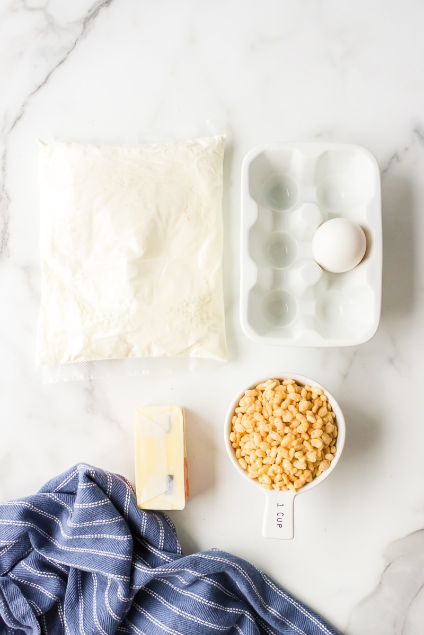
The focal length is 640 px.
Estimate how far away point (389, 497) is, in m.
0.53
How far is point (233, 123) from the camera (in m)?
0.53
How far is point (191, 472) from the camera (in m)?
0.54
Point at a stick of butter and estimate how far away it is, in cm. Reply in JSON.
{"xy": [161, 457], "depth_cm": 51.1}
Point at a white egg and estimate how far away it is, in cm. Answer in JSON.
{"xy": [338, 245], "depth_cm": 46.4}
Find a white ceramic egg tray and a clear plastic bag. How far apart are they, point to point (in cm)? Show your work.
White ceramic egg tray: at (288, 244), depth ~ 51.5 cm
Clear plastic bag: at (130, 259), depth ~ 50.7 cm
Gap in the image plane ~ 12.7 cm
Depth gap = 51.5 - 50.7 = 0.8 cm
Straight-line distance = sqrt(gap in the image plane**2 + depth gap**2) = sqrt(12.7**2 + 0.8**2) = 12.7 cm
